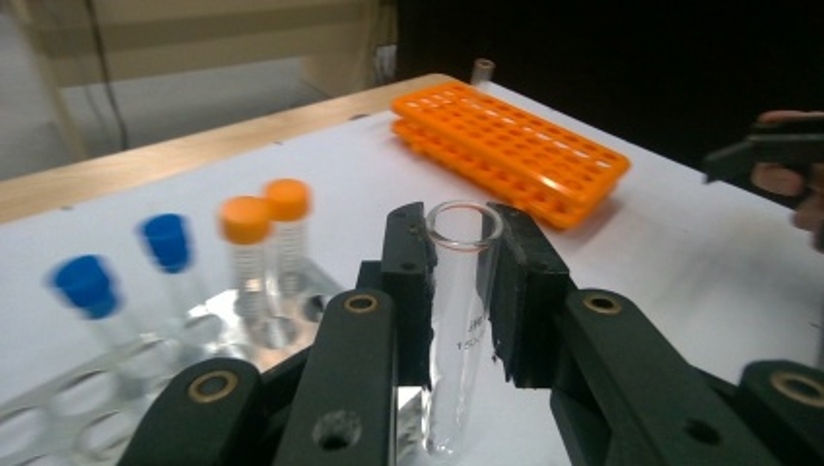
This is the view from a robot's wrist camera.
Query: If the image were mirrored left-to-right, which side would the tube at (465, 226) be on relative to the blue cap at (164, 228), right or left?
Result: left
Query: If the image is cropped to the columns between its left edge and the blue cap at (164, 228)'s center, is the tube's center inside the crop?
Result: no
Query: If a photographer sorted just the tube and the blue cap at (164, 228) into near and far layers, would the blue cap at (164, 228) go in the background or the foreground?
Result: the background
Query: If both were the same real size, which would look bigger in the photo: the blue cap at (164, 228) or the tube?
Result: the tube
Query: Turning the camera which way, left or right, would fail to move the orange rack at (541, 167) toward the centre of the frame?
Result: left
